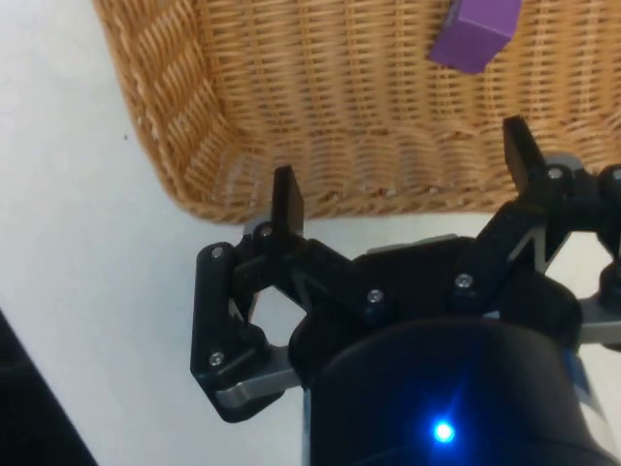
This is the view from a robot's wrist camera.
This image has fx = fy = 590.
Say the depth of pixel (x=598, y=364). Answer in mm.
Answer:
448 millimeters
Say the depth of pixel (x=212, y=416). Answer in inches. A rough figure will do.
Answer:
21 inches
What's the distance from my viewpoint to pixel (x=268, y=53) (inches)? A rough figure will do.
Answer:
13 inches
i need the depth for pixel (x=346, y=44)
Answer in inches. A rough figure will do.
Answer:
13 inches
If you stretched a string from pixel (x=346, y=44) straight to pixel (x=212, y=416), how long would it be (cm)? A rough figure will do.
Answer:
35 centimeters
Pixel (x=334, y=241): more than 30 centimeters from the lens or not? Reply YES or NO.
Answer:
YES
